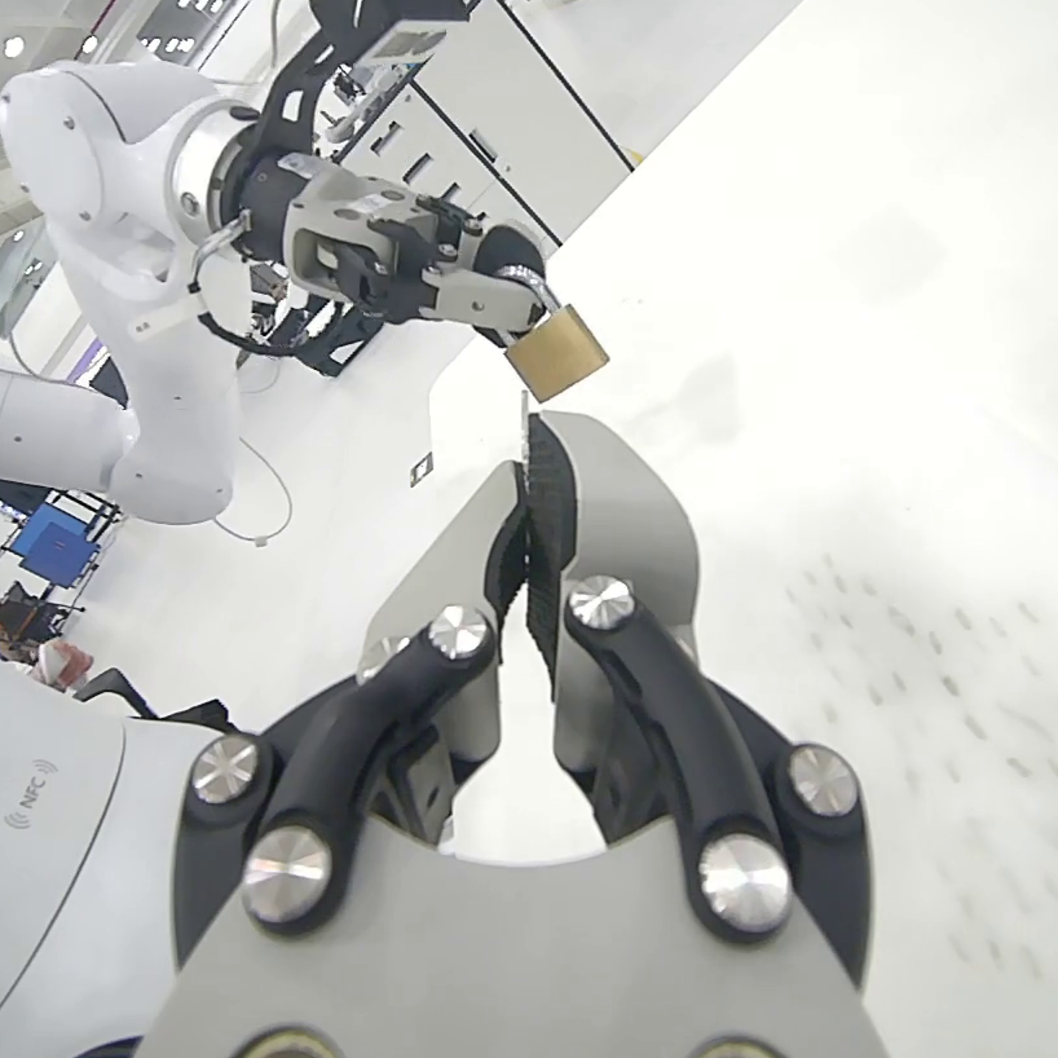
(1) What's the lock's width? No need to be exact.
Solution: about 4 centimetres
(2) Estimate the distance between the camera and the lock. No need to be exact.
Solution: about 28 centimetres
